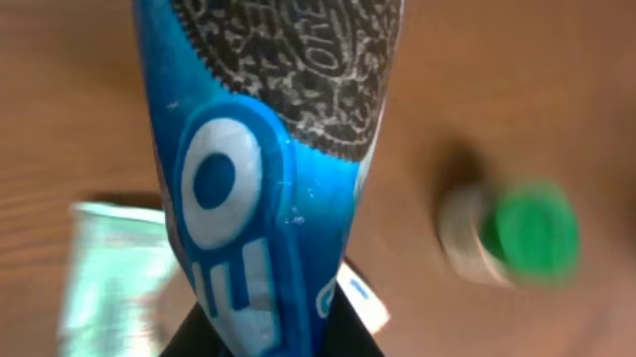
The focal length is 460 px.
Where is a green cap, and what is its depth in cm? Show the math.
Pixel: (531, 229)
Endpoints: (481, 232), (578, 232)
Apparent size = 578 - 481 = 97 px
True size ~ 6.7 cm
Distance from the camera = focal length * true size / apparent size = 460 * 6.7 / 97 = 31.8 cm
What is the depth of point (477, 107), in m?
0.429
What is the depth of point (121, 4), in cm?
38.9
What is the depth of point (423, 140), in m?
0.412
